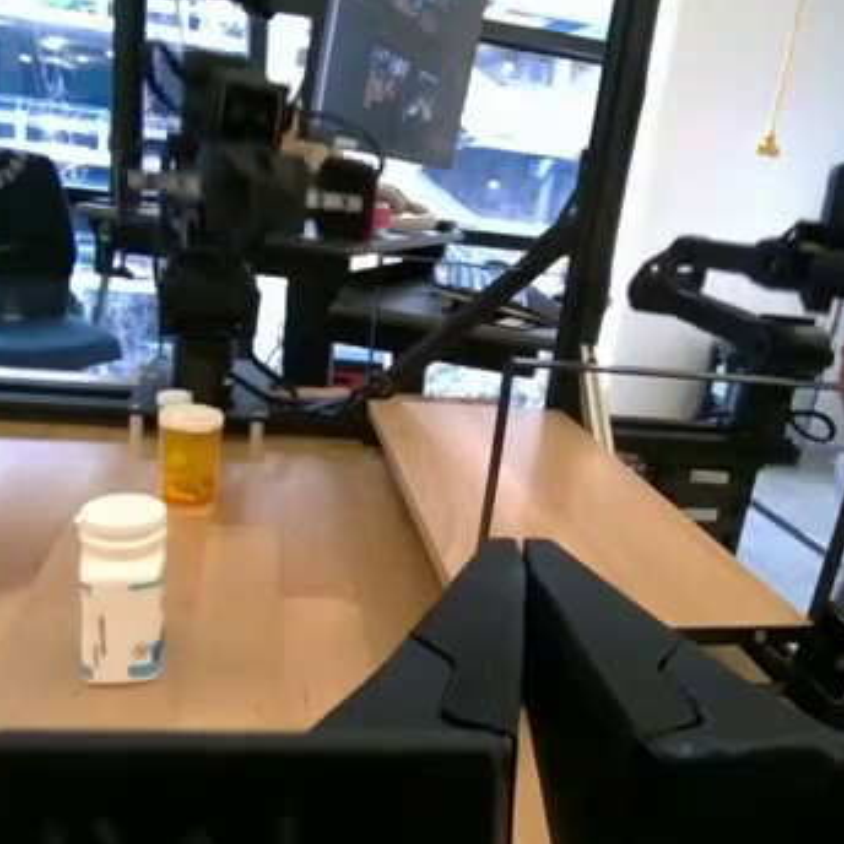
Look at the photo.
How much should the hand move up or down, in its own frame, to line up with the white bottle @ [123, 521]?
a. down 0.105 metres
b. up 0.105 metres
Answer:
a.
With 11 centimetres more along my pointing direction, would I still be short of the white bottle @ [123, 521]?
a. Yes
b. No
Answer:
a.
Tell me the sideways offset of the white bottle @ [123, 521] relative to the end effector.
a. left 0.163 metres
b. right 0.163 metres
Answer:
a.
